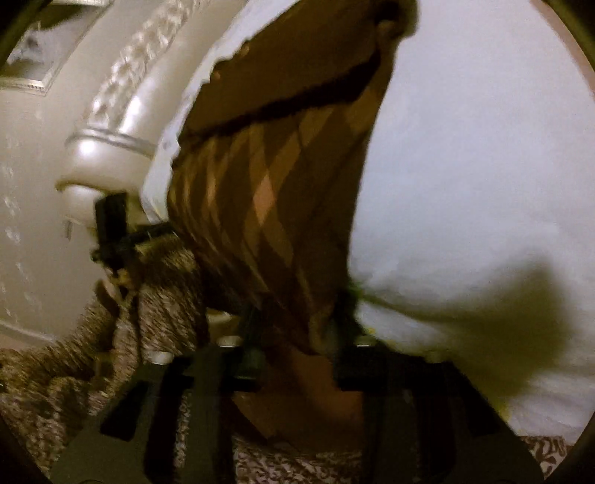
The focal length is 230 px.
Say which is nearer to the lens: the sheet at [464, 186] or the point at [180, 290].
the sheet at [464, 186]
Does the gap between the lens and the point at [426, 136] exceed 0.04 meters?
yes
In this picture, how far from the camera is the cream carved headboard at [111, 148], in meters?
~0.729 meters
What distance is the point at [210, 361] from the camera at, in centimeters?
~6.6 centimeters
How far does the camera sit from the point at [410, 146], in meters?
~0.072 meters
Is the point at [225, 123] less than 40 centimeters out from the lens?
yes
